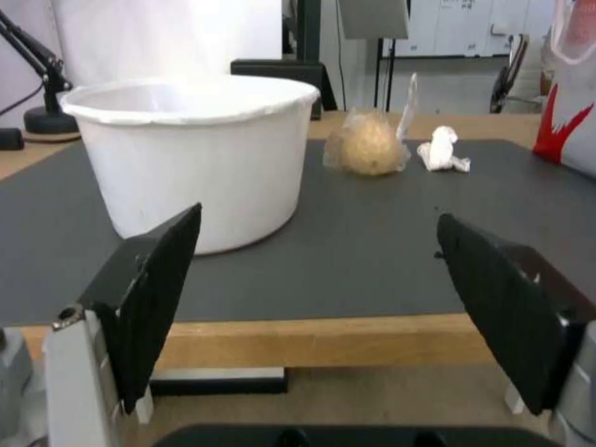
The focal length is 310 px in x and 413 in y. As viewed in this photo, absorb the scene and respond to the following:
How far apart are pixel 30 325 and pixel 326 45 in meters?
2.876

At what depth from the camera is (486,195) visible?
14.40 inches

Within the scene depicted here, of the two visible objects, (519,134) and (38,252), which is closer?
(38,252)

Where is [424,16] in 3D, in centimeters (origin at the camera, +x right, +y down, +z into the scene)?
(109.0, -134.0, 265.1)

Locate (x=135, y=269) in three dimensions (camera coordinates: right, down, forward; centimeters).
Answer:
(-4.6, 1.0, 8.6)

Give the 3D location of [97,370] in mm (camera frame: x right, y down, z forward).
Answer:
(-44, 24, 67)

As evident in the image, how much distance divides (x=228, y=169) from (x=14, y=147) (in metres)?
0.467

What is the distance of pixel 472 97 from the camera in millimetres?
3067

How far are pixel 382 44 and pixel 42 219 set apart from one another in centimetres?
272.3

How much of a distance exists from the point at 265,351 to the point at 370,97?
3017 millimetres

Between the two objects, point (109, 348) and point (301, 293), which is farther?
point (301, 293)

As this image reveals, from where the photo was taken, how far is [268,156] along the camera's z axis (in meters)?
0.234

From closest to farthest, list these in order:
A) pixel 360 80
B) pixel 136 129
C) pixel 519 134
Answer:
pixel 136 129 < pixel 519 134 < pixel 360 80

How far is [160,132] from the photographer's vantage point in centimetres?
19.4

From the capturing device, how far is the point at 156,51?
0.787m

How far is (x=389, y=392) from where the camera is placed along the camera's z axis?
1170 mm

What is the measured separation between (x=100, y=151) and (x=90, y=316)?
17.8 cm

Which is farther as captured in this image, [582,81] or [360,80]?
[360,80]

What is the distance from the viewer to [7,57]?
0.736 meters

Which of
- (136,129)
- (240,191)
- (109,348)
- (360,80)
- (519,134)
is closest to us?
(109,348)

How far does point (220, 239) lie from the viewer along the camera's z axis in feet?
0.787

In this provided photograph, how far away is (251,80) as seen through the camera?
37.7 centimetres

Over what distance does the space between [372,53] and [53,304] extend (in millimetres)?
3005
